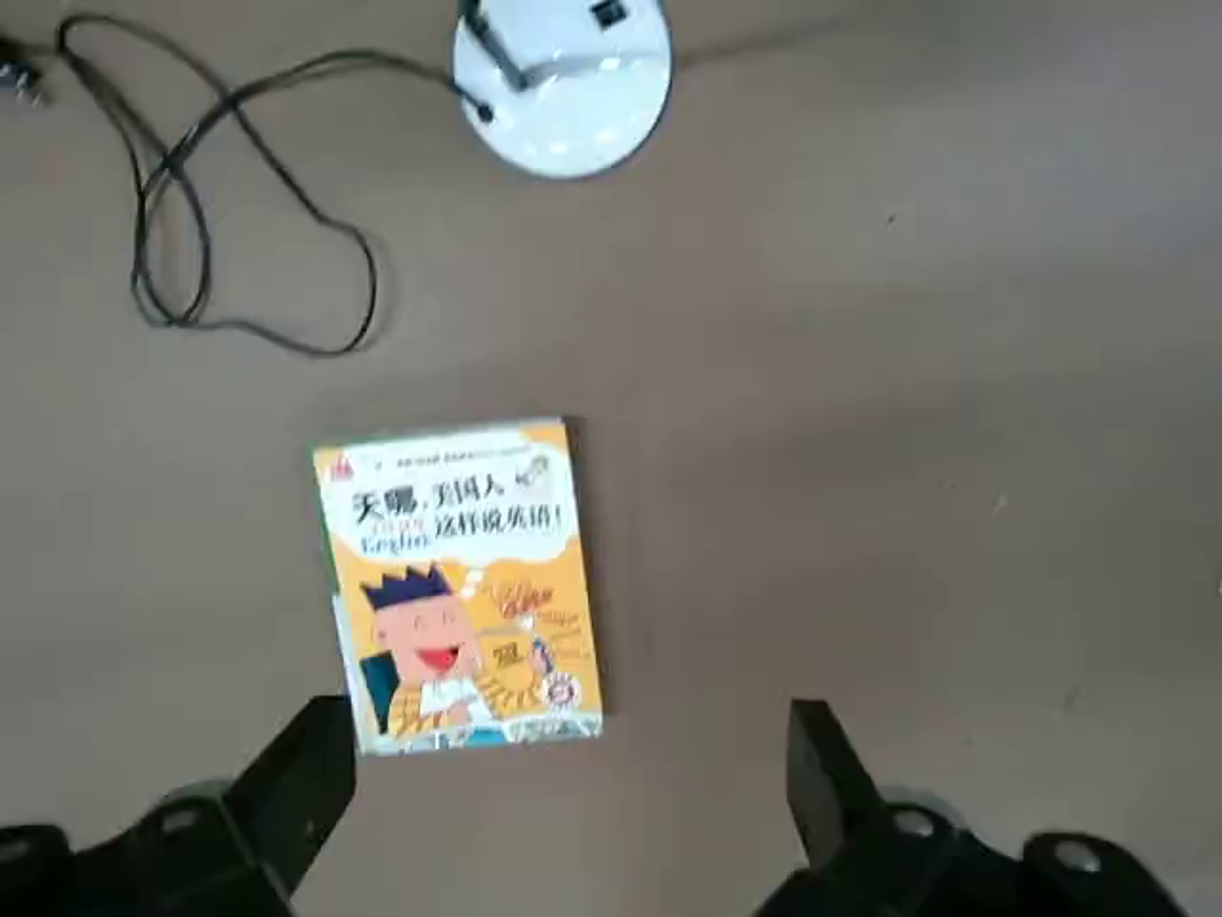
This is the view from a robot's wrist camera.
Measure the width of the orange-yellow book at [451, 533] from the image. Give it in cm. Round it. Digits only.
18
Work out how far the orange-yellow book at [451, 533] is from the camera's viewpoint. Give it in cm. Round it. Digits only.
52
